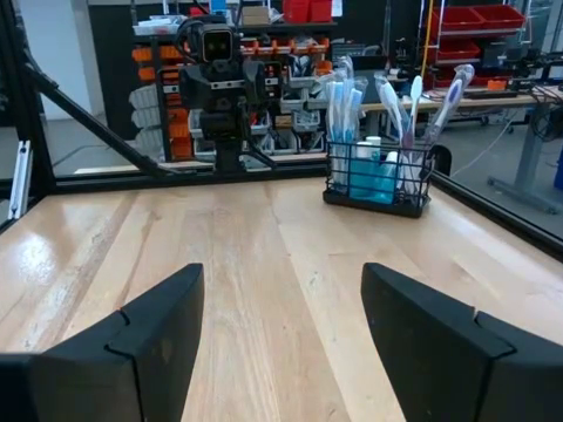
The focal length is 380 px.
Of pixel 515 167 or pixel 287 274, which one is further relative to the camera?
pixel 515 167

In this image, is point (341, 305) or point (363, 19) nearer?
point (341, 305)

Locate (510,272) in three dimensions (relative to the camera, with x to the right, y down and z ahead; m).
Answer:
(0.252, 0.068, 0.437)

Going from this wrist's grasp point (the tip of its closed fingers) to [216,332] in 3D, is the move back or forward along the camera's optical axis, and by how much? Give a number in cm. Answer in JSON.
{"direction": "forward", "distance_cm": 23.5}

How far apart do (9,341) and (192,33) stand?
492mm

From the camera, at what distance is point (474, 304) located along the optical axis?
385 mm

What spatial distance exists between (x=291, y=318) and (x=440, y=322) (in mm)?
304

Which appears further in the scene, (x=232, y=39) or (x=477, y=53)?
(x=477, y=53)

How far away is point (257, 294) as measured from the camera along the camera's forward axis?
400 millimetres

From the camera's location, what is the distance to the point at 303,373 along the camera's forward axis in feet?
0.99

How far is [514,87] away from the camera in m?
2.66

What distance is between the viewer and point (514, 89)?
2631 mm

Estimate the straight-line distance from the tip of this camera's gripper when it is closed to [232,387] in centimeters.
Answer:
21.5

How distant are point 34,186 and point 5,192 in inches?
2.74

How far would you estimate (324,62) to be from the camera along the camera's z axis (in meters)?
2.42

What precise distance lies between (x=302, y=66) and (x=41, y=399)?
247.7cm

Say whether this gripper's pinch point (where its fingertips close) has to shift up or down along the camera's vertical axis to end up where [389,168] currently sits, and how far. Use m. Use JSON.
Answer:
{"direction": "up", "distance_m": 0.082}

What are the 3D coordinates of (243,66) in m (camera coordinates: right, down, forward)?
(-0.058, -0.217, 0.560)

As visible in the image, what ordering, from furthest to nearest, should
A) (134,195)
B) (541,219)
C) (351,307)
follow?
(541,219), (134,195), (351,307)

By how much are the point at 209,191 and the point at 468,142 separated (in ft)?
14.15

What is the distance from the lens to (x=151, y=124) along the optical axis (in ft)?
9.01

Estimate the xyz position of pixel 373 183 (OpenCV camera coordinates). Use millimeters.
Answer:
(138, -42, 589)

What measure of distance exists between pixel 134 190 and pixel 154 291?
69.1 cm

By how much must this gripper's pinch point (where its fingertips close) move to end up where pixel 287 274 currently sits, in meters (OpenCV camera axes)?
(0.006, 0.055, 0.327)

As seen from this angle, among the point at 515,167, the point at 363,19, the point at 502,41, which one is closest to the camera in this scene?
the point at 515,167

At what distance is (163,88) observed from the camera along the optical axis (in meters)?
2.60

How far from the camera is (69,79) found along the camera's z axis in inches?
186.12
